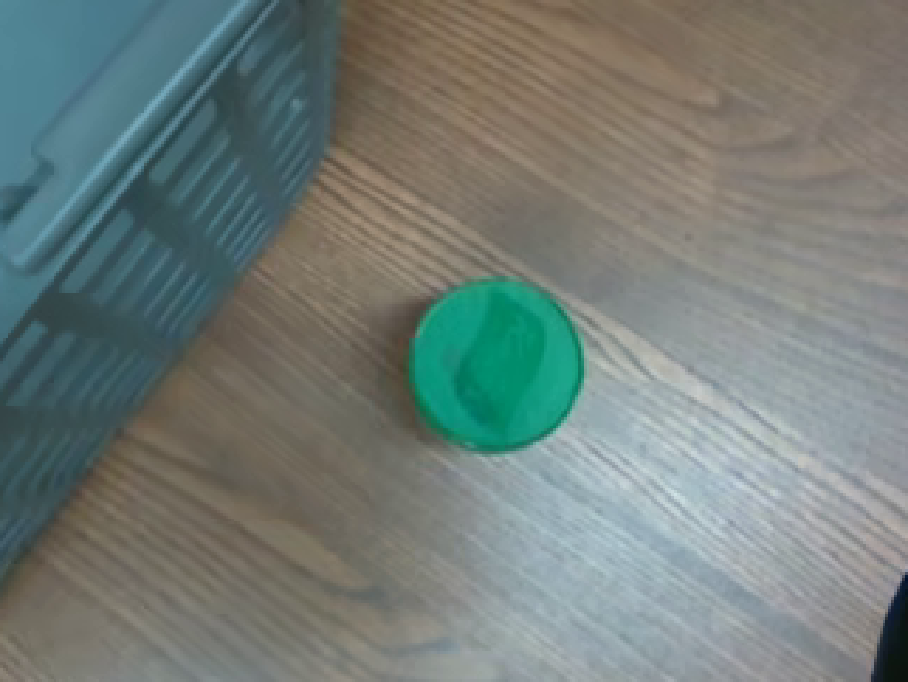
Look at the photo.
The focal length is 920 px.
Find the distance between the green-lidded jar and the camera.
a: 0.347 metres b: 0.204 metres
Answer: a: 0.347 metres
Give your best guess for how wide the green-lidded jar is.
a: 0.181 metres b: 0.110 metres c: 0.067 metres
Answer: c: 0.067 metres
